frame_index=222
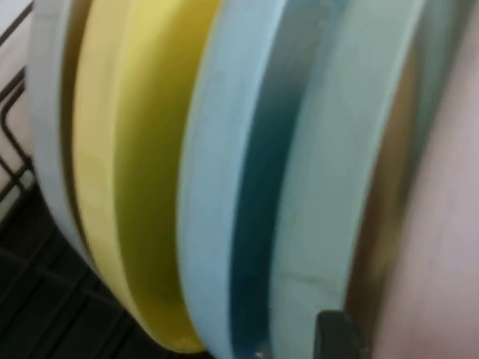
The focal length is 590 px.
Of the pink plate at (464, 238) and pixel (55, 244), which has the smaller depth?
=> The pink plate at (464, 238).
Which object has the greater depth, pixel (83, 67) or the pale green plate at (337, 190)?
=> Pixel (83, 67).
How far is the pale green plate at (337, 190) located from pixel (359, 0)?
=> About 3.7 centimetres.
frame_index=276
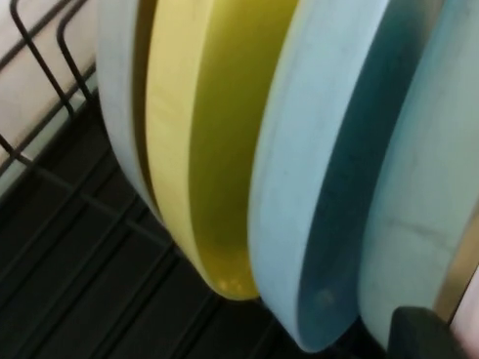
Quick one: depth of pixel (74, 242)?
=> About 32.2 centimetres.
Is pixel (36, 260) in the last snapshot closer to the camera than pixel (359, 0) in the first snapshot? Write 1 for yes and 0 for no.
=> 0
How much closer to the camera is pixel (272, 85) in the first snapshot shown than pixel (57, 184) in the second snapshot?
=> 21.4 centimetres.
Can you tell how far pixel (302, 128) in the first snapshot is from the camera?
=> About 12.2 centimetres.
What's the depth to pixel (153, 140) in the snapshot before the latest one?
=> About 15.0 centimetres.
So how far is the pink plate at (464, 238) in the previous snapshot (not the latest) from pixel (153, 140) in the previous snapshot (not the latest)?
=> About 7.8 centimetres.
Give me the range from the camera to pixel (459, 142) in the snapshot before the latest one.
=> About 10.7 centimetres.
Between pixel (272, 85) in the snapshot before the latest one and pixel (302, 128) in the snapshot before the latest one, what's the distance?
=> About 1.2 centimetres.
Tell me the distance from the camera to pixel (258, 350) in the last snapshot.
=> About 27.8 centimetres.
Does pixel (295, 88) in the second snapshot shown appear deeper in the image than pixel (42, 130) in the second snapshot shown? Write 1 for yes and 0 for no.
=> 0
